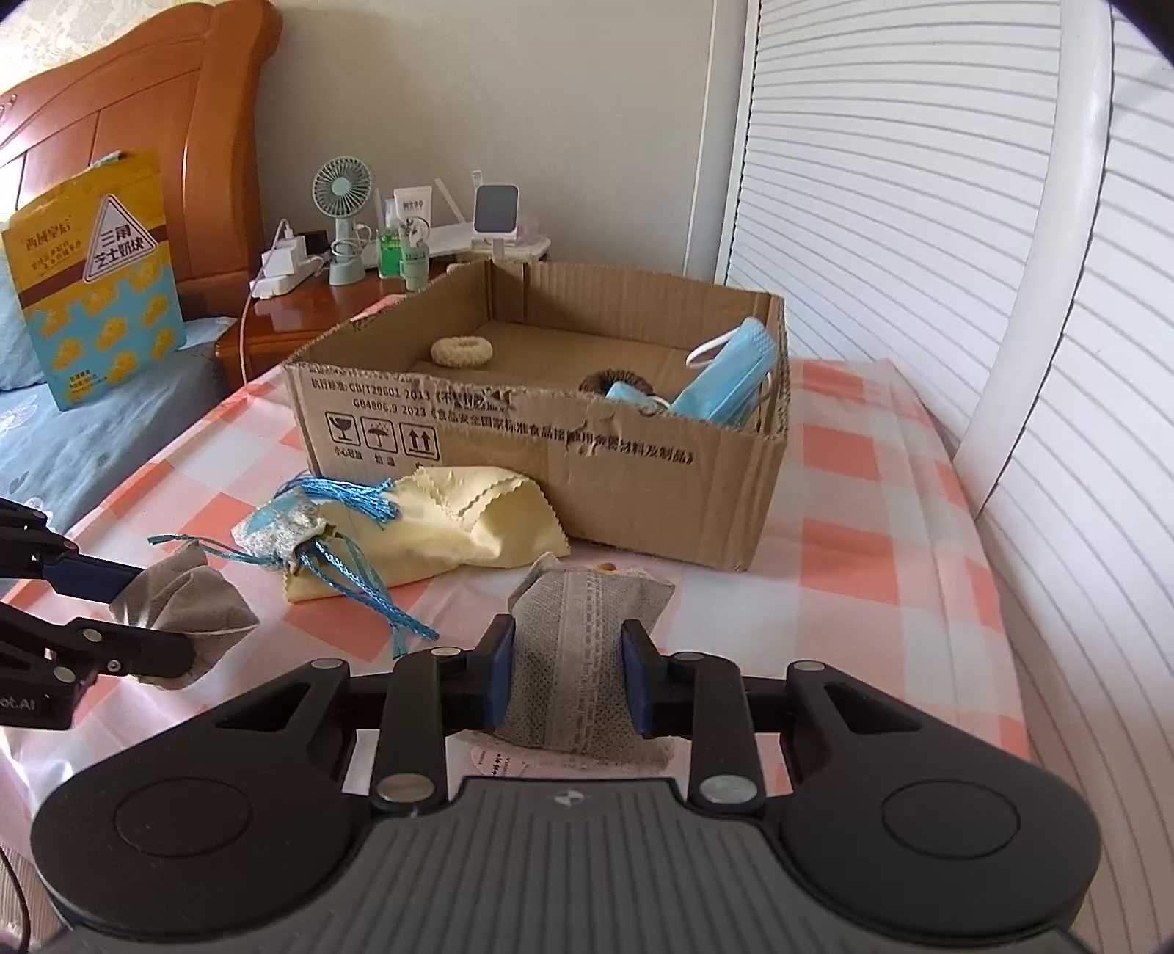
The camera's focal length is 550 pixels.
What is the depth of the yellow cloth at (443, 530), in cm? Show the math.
Physical size: about 4.7 cm
Endpoints: (434, 467), (450, 569)
Apparent size = sqrt((450 - 434)^2 + (569 - 467)^2) = 103 px
Distance from the camera = focal length * physical size / apparent size = 550 * 4.7 / 103 = 25.1 cm
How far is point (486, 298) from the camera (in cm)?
45.6
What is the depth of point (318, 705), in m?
0.072
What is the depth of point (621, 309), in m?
0.435
